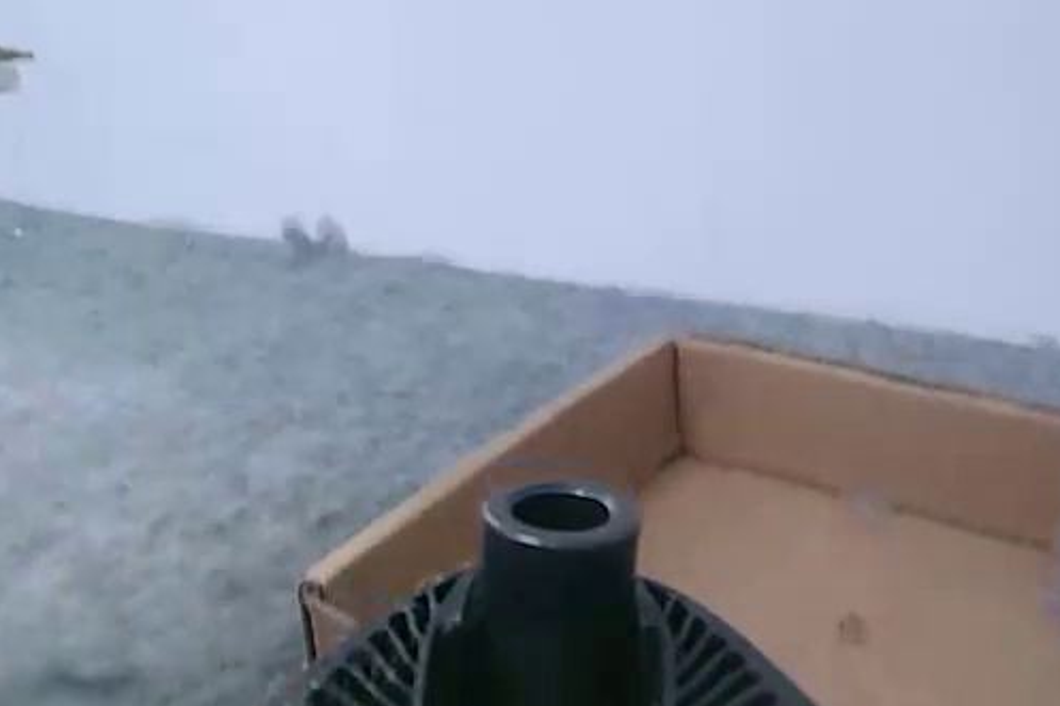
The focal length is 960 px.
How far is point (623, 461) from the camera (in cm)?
28.5
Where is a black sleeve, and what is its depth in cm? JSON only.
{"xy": [553, 666], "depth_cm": 10.9}
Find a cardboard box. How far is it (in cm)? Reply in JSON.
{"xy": [913, 446], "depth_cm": 27.0}
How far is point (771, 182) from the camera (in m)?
0.41
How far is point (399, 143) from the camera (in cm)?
47.2
